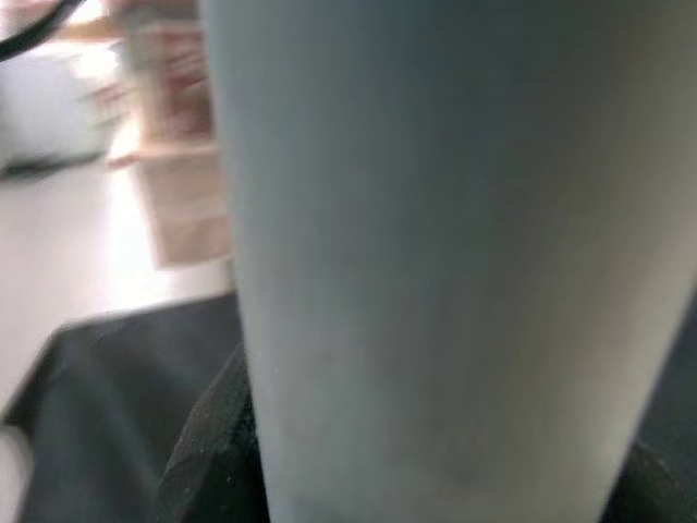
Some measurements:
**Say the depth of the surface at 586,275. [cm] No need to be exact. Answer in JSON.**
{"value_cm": 5}

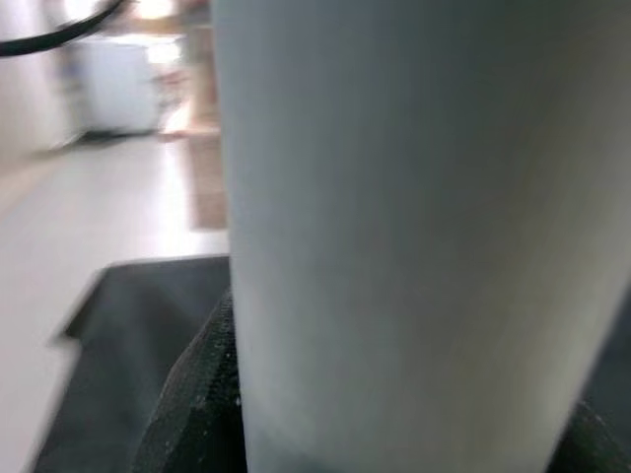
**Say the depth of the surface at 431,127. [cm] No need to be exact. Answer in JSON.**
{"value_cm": 4}

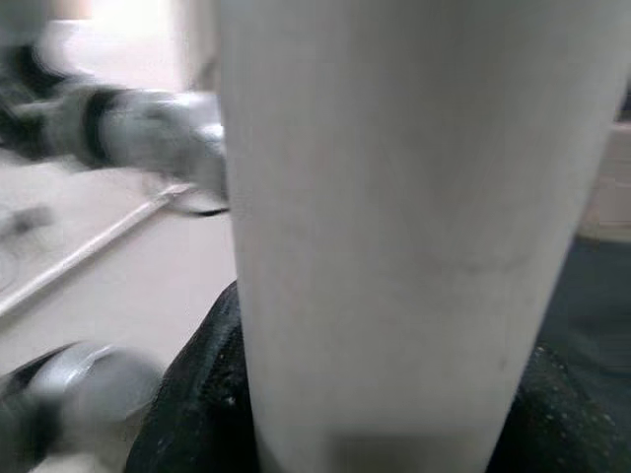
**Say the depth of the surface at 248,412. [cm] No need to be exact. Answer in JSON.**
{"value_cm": 6}

